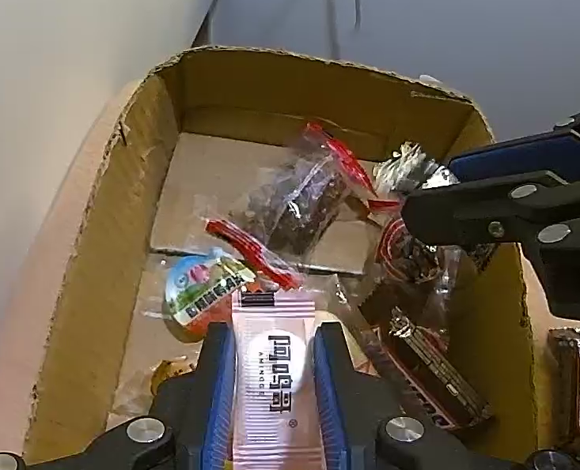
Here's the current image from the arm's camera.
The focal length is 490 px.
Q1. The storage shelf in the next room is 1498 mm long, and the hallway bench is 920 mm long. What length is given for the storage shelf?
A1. 1498 mm

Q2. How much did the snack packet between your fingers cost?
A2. Can't tell from the photo.

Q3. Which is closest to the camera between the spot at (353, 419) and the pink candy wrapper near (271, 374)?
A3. spot at (353, 419)

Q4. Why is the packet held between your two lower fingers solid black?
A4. That packet isn't solid black; it is pale pink with dark lettering.

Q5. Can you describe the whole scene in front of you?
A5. An open cardboard box holds an assortment of wrapped snacks, some in clear plastic with red edges. Two dark fingers with blue inner sides are at a pale pink packet near the front, and another dark gripper-like part reaches in from the right. The box rests on a light surface next to a pale wall.

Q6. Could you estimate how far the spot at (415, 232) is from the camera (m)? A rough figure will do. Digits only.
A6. 0.15

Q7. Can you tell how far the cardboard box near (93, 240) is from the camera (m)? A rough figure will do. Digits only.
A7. 0.18

